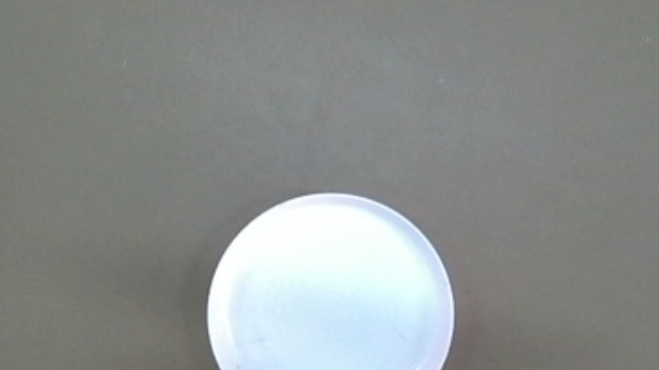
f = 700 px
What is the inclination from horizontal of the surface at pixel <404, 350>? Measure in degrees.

5

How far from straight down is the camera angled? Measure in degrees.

1

